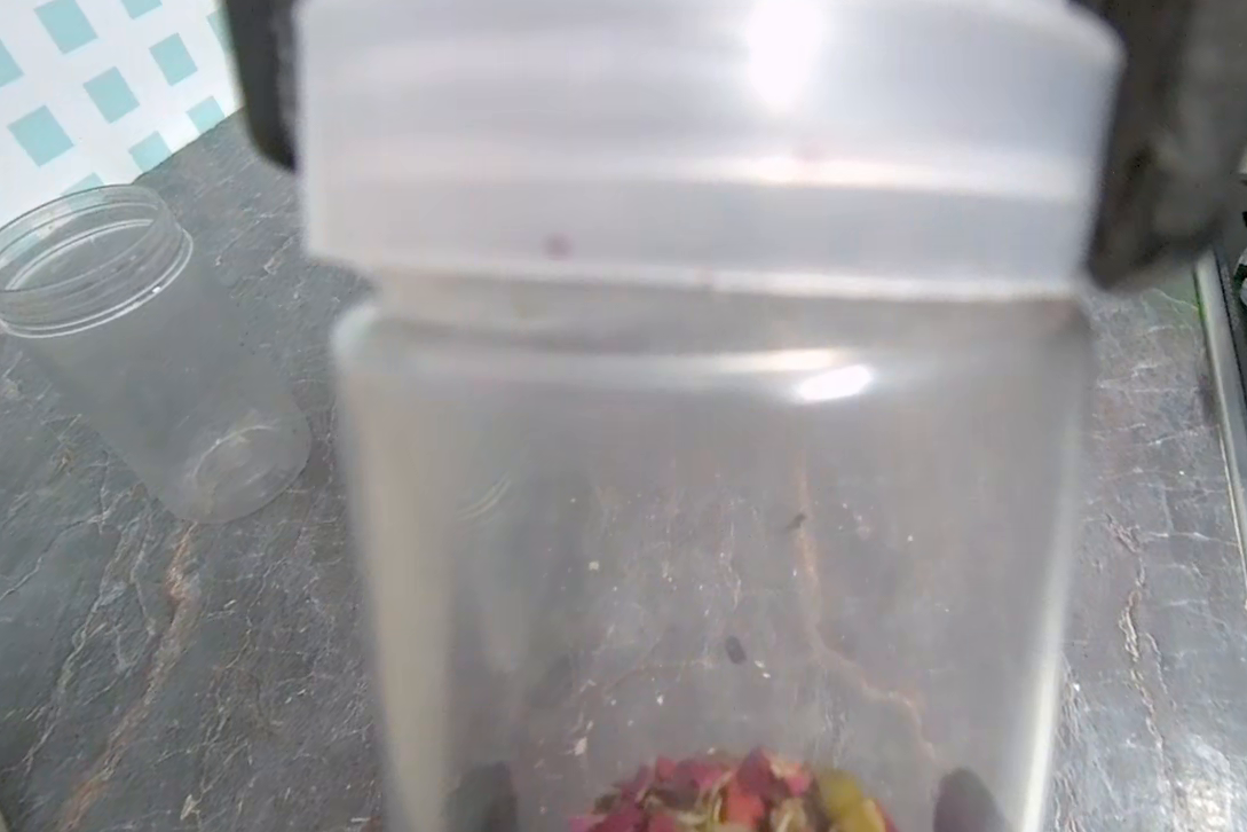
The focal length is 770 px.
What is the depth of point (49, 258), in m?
0.275
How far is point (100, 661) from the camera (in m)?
0.287
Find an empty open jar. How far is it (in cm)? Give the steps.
Position in the image: (148, 347)
Endpoints: (84, 409), (223, 288)
Apparent span = √((223 − 84)² + (409 − 288)²) = 184 px
Real span ≈ 6.5 cm
Distance = focal length × real span / apparent span = 770 × 6.5 / 184 = 27.2 cm
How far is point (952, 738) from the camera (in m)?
0.063
